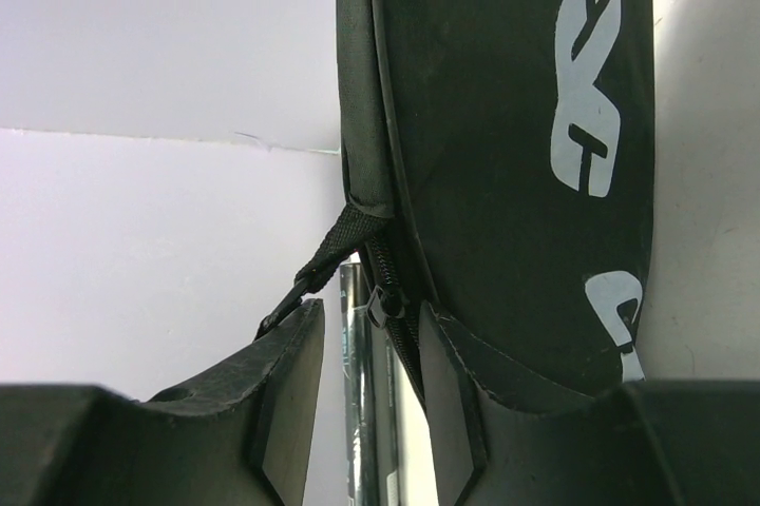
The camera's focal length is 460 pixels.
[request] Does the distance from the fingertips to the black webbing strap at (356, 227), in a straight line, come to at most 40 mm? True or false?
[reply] true
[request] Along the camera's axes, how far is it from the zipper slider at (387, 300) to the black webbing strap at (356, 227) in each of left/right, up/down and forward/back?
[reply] 9 mm left, 23 mm up, 8 mm back
